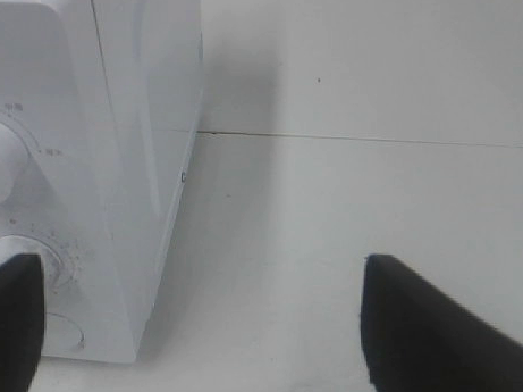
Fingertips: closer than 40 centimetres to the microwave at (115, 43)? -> Yes
